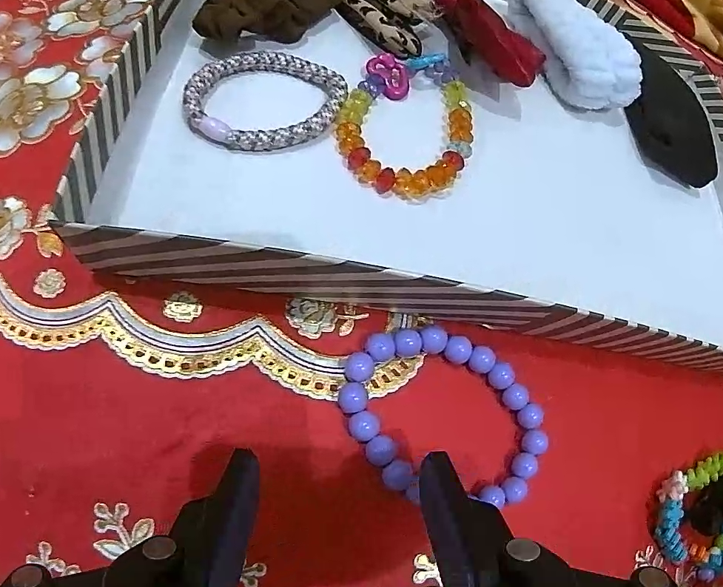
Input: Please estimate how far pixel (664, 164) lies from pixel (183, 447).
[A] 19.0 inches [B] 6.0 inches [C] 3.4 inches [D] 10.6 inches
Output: [D]
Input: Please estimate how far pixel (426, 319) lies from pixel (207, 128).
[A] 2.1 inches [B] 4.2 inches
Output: [B]
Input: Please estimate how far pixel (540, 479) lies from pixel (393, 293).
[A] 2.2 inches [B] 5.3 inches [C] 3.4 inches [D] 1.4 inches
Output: [C]
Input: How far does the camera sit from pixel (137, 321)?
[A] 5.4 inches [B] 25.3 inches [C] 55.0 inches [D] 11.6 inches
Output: [A]
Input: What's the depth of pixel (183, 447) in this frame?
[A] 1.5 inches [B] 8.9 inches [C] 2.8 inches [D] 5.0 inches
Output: [D]
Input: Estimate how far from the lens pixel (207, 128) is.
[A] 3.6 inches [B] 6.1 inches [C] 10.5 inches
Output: [B]
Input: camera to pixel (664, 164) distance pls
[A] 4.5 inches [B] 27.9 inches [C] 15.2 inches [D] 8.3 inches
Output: [D]
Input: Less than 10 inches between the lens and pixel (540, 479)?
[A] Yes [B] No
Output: [A]
